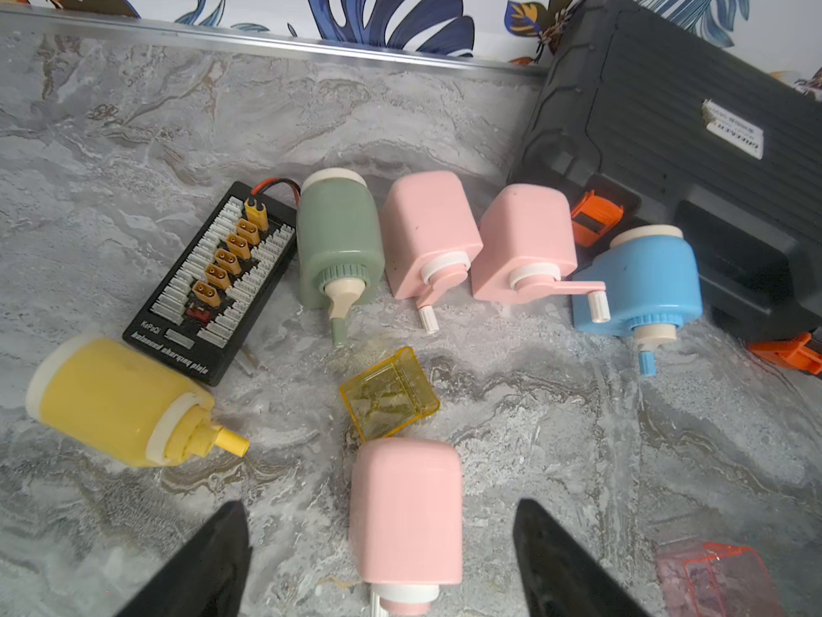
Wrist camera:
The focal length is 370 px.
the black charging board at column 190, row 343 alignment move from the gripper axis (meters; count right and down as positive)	[-0.13, 0.04]
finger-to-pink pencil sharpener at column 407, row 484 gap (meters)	0.10
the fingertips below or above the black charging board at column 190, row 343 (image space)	below
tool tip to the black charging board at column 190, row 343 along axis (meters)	0.16
